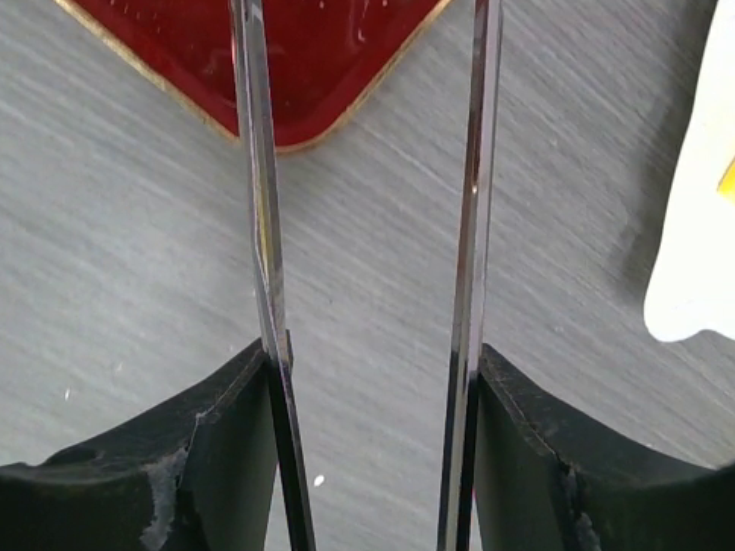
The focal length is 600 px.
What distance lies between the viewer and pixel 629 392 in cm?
29.3

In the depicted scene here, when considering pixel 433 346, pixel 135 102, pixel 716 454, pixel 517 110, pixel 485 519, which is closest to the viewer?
pixel 485 519

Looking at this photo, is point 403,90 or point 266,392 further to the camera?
point 403,90

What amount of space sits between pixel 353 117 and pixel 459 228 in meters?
0.064

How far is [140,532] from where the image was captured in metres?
0.061

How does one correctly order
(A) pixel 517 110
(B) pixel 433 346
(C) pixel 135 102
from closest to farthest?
(C) pixel 135 102, (A) pixel 517 110, (B) pixel 433 346

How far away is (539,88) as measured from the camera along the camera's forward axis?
0.239 m

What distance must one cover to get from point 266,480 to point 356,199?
138 mm

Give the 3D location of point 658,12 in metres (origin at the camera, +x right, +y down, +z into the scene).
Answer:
(0.119, -0.107, 0.238)

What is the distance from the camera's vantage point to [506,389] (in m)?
0.105

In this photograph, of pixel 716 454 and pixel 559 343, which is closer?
pixel 559 343

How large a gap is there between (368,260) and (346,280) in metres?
0.012

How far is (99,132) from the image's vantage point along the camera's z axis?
8.44 inches

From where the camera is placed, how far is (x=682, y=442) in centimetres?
31.0

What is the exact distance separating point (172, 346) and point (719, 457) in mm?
292

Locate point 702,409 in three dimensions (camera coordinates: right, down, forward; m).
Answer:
(0.176, 0.070, 0.305)

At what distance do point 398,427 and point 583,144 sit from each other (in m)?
0.149

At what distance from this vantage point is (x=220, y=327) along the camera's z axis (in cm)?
24.4

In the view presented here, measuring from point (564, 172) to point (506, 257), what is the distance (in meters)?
0.043

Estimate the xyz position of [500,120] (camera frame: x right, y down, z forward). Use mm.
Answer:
(54, -63, 240)

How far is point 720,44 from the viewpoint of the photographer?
8.98 inches

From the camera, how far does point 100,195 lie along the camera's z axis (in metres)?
0.221

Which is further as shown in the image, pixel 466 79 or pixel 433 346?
pixel 433 346
